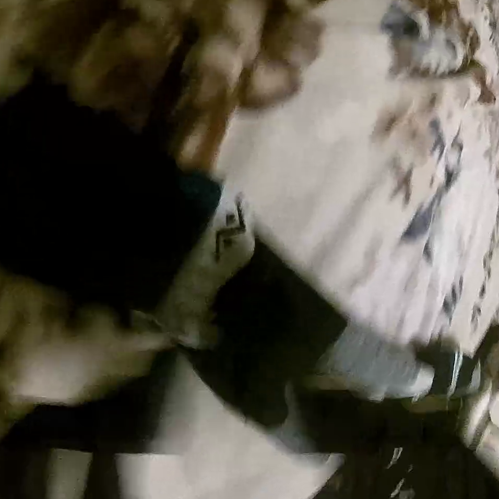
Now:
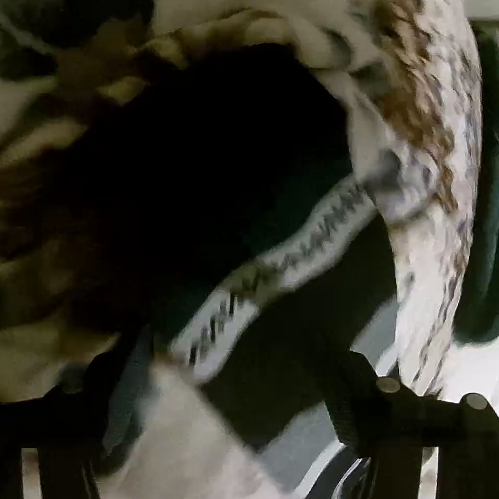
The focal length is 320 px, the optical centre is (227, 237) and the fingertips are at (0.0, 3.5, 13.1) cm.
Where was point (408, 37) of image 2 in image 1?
out of view
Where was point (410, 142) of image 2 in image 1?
[427, 13]
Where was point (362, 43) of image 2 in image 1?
out of view
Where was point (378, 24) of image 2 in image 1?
out of view
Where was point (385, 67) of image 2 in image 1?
out of view
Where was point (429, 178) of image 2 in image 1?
[455, 50]
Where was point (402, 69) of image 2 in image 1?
out of view
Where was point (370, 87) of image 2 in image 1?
out of view
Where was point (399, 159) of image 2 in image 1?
[417, 22]
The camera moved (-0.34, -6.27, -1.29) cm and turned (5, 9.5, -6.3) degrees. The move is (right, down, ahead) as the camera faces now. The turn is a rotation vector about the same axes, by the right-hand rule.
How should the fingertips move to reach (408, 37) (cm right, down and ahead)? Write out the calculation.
Match in image 1: out of view, so can't triangulate
Estimated depth ≈ 20.2 cm
Right of the camera ≈ 15.5 cm
Down from the camera ≈ -17.1 cm
From the fingertips = (right, down, depth) − fingertips = (15.5, -17.1, 20.2) − (0.0, 3.5, 13.1) = (15.5, -20.6, 7.1) cm
Between the fingers? no
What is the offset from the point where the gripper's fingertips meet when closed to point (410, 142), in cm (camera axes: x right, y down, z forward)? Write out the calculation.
Match in image 1: (427, 13)
Lens distortion: too large to triangulate
Estimated depth ≈ 21.4 cm
Right of the camera ≈ 14.4 cm
Down from the camera ≈ -7.4 cm
From the fingertips = (right, down, depth) − fingertips = (14.4, -7.4, 21.4) − (0.0, 3.5, 13.1) = (14.4, -10.9, 8.3) cm
Between the fingers? no
